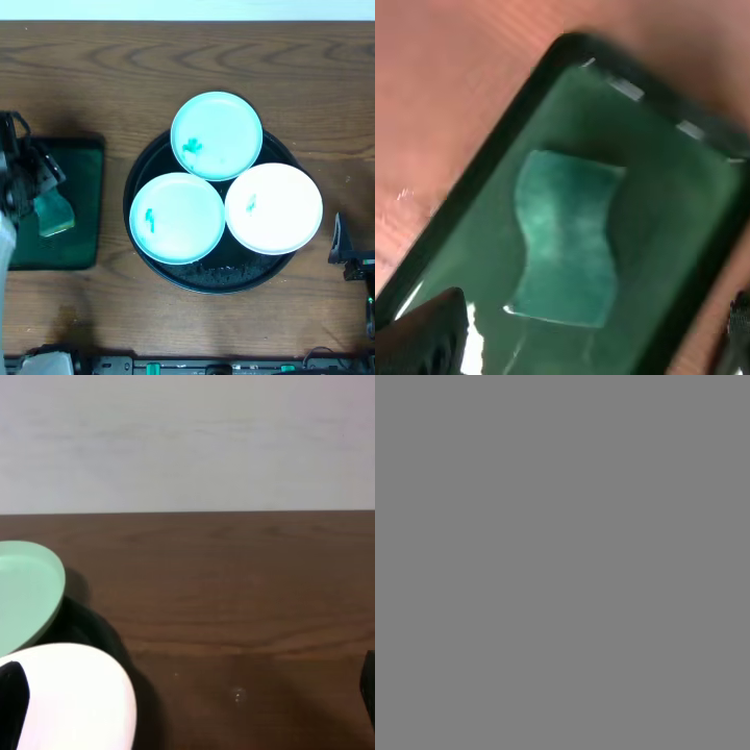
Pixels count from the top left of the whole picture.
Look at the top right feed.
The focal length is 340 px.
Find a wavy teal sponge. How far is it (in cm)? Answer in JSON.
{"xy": [566, 245], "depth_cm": 25.6}
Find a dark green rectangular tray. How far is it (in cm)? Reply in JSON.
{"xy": [691, 208], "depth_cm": 26.7}
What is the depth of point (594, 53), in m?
0.26
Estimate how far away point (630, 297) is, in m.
0.26
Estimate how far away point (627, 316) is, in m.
0.26
